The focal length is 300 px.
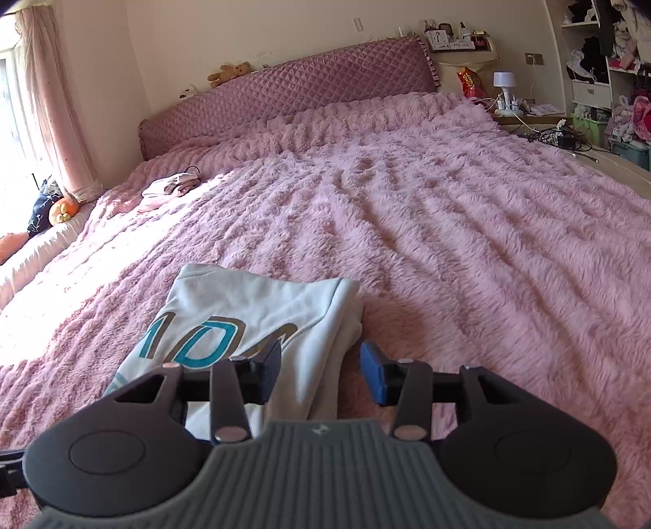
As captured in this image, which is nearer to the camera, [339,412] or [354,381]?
[339,412]

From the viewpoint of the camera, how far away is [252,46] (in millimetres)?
1668

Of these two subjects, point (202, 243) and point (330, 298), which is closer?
point (330, 298)

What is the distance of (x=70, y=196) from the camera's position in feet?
4.07

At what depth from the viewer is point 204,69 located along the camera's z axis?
1.76 meters

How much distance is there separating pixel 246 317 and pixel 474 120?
3.507 ft

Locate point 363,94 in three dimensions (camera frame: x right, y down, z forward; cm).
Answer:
(23.7, -102.7, 152.8)

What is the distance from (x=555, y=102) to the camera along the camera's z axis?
4.998 ft

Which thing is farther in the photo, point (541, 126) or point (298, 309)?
point (541, 126)

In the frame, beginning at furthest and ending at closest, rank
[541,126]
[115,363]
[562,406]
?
[541,126] > [115,363] > [562,406]

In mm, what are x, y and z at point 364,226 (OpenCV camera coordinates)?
(58, -65, 410)

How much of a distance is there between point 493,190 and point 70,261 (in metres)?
1.31

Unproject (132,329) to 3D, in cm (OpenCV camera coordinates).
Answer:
(-27.5, 8.1, 37.6)

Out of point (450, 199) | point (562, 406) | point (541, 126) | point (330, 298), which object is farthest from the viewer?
point (541, 126)

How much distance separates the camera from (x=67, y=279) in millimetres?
678

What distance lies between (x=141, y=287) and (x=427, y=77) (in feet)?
5.80

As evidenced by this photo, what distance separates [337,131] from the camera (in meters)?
1.32

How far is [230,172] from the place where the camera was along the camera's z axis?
51.79 inches

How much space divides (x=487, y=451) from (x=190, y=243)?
645 millimetres

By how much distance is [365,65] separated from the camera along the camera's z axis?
1.46m

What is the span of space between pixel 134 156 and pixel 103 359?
2027 millimetres

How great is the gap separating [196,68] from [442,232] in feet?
7.55

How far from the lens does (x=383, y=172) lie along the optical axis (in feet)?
2.22
